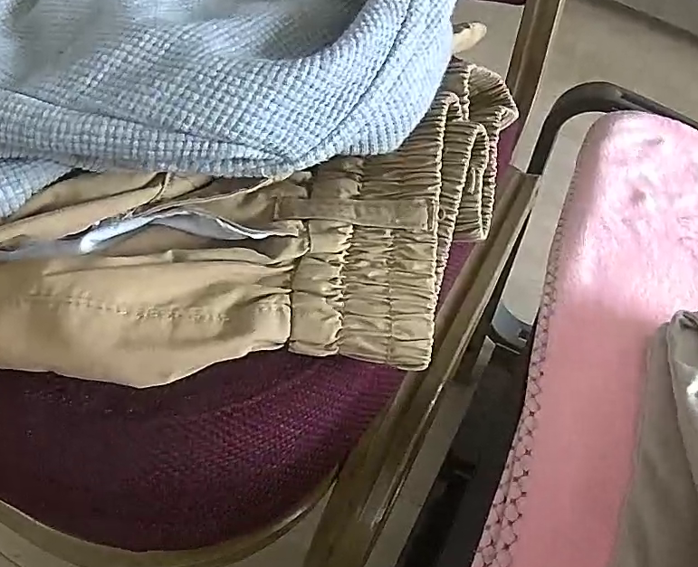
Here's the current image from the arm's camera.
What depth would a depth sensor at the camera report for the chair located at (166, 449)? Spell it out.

nineteen centimetres

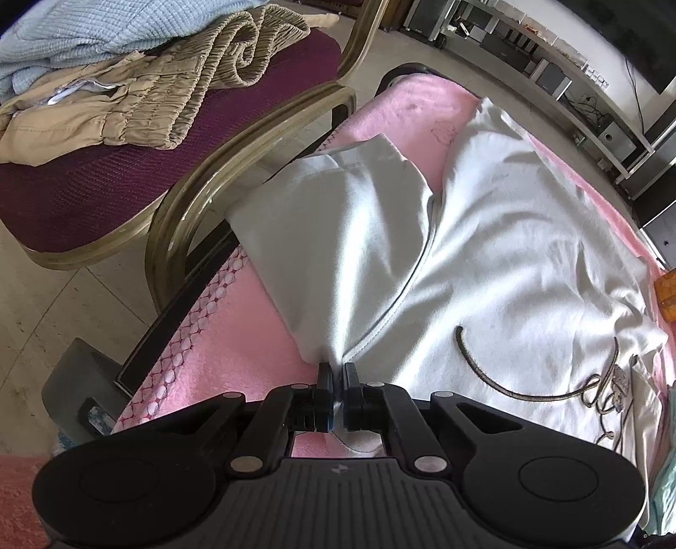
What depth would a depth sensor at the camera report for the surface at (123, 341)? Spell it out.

forty-seven centimetres

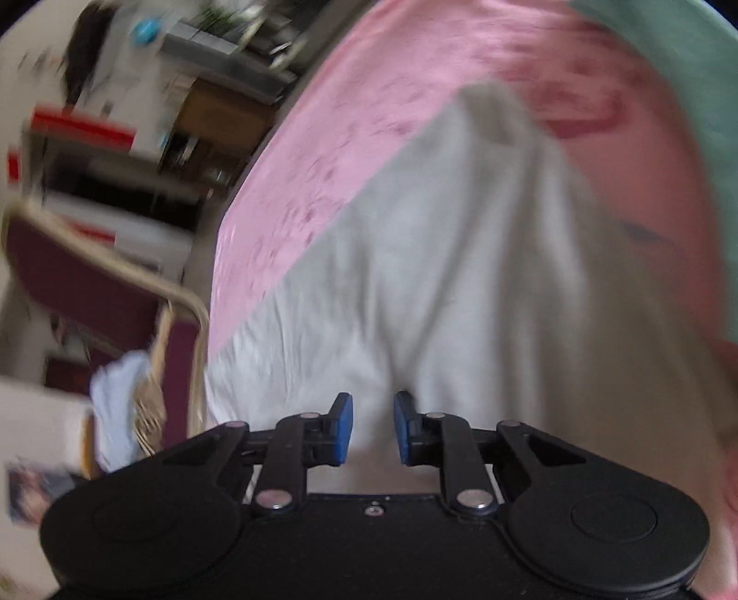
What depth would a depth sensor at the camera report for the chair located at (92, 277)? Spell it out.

forty-six centimetres

